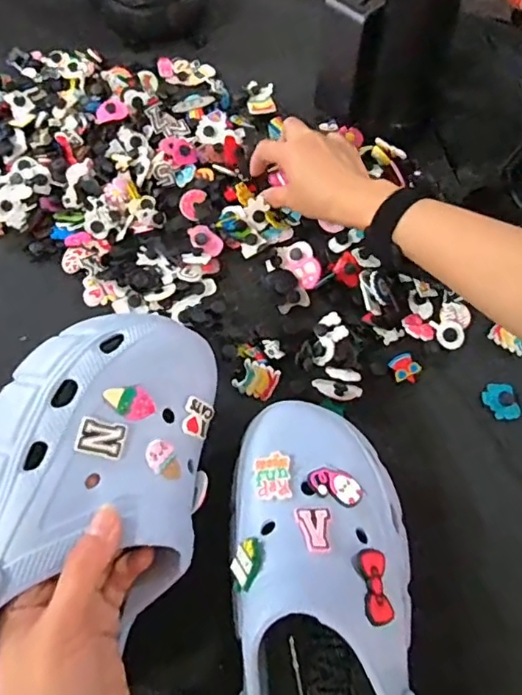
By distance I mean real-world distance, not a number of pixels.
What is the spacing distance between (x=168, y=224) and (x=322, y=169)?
0.509 feet

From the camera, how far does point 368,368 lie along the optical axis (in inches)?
17.58

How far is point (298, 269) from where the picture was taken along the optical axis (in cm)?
47.5

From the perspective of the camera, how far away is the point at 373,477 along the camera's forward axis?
352mm

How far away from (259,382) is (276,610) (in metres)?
0.180

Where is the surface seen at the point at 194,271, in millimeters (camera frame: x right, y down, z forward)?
(-57, -67, 475)

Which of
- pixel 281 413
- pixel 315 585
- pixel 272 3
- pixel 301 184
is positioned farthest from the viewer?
pixel 272 3

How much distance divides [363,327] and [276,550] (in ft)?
0.662

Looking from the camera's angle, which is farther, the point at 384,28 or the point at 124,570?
the point at 384,28

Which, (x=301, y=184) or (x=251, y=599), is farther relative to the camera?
(x=301, y=184)

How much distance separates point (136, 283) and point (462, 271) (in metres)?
0.261

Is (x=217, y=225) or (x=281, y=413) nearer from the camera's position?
(x=281, y=413)

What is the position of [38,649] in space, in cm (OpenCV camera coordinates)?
(-9.9, 13.3, 27.2)

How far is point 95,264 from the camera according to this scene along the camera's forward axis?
479mm

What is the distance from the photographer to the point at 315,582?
29.5cm

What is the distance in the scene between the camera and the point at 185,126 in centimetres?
54.4

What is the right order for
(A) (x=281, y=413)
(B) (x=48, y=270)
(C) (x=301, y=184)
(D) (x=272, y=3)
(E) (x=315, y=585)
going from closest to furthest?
1. (E) (x=315, y=585)
2. (A) (x=281, y=413)
3. (C) (x=301, y=184)
4. (B) (x=48, y=270)
5. (D) (x=272, y=3)

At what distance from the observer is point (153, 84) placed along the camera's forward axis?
566 mm

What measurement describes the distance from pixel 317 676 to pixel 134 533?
0.413 feet

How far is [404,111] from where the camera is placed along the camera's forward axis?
498mm

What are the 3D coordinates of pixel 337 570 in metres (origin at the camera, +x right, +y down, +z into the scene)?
(0.039, 0.113, 0.303)

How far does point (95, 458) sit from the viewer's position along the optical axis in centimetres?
31.9

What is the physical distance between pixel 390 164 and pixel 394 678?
1.339 ft
